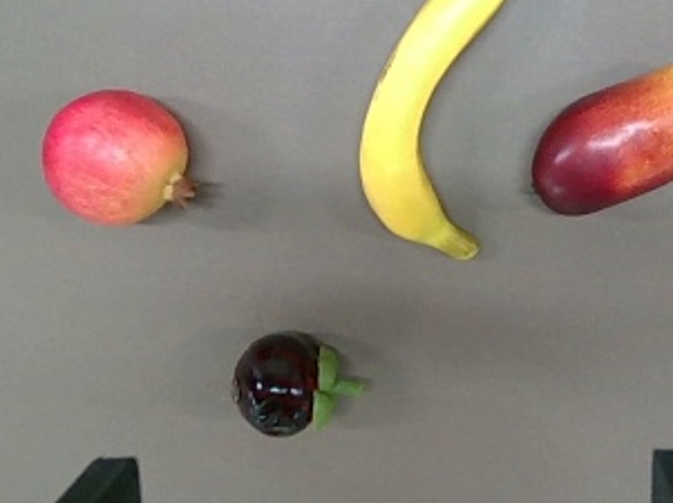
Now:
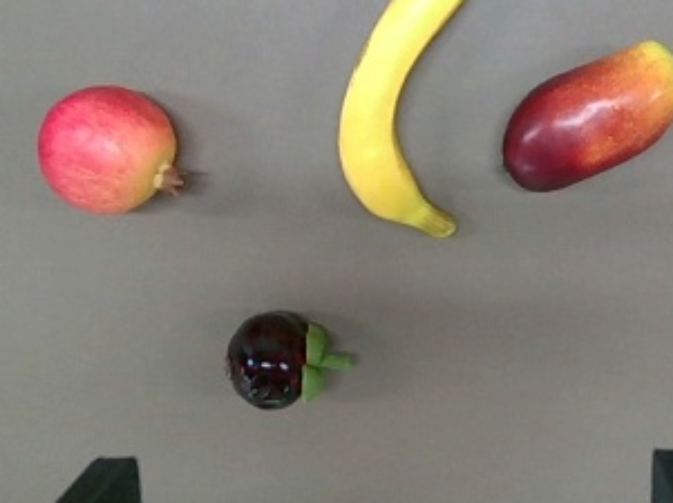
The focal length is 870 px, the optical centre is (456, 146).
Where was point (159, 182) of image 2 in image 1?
[169, 193]
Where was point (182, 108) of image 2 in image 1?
[195, 116]
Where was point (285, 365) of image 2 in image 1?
[295, 390]
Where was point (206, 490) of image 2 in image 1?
out of view
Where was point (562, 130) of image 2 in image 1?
[597, 152]
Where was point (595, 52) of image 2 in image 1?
[633, 70]
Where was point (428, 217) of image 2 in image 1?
[450, 239]
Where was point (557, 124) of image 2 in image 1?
[592, 145]
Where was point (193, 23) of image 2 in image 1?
[210, 27]
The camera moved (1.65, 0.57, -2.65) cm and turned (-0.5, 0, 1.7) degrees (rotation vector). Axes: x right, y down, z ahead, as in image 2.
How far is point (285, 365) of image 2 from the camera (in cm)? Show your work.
Same point in image 1: (295, 390)
Lens distortion: small
With the camera's turn undone = (295, 390) rotated by (0.5, 0, -1.7) degrees = (303, 386)
Shift in y = 386 - 365 = 21 px
Pixels from centre = 386 - 146 = 240 px
Depth = (focal length · move down - pixels from centre · move ahead) / shift = (870 · 0.57 - 240 · (-2.65)) / 21 = (495.9 - (-636)) / 21 = 1131.9 / 21 = 53.9 cm
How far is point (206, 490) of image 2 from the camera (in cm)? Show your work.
Same point in image 1: out of view, so can't triangulate
Depth ≈ 60.9 cm
